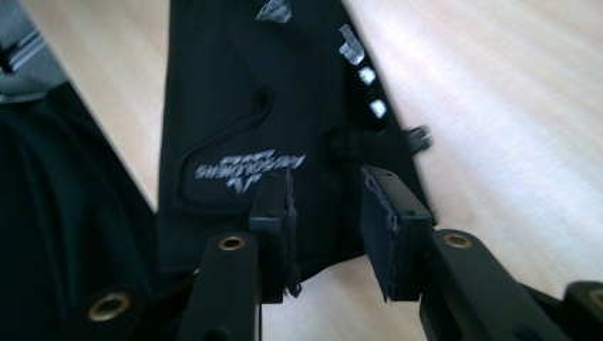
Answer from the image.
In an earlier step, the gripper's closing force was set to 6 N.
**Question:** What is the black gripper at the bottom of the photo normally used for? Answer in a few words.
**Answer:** Grasping and holding objects

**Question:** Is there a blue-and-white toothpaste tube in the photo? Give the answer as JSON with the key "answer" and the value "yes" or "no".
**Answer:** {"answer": "no"}

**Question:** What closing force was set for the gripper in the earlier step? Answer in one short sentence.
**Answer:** The closing force was set to 6 N.

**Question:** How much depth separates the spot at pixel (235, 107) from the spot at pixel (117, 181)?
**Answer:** Just about 6.2cm.

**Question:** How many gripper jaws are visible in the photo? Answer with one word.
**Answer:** Two

